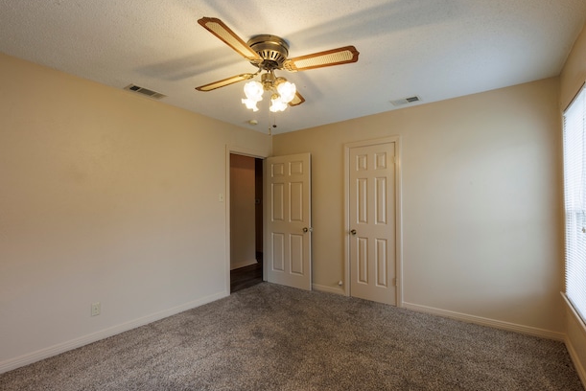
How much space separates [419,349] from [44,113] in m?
3.81

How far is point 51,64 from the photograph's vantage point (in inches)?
91.0

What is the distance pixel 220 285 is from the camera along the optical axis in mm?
3724

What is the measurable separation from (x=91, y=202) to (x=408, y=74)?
10.3ft

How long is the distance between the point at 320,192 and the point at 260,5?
2.71 m

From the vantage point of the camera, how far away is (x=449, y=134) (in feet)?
10.1

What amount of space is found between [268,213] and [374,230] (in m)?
1.76

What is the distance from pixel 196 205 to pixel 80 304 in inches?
59.0

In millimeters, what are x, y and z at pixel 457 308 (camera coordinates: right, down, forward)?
(1793, 1233, 3010)

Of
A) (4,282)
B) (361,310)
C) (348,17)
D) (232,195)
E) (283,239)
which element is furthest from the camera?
(232,195)

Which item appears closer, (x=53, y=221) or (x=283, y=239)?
(x=53, y=221)

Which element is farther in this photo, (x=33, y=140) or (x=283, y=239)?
(x=283, y=239)

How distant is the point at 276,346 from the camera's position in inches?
96.7

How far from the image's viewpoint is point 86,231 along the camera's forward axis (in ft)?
8.36

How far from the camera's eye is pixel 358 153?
146 inches

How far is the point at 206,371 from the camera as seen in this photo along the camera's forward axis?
2105 millimetres

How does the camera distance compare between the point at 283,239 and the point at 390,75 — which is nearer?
the point at 390,75

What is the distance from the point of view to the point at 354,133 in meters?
3.76

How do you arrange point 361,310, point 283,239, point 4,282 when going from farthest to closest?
point 283,239
point 361,310
point 4,282

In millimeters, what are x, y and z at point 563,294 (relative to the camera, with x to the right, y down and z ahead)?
(2366, 869, 2416)

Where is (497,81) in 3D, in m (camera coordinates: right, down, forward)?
(1.96, -1.09, 2.66)

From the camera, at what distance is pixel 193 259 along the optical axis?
135 inches

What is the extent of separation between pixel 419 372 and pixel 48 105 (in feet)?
12.2
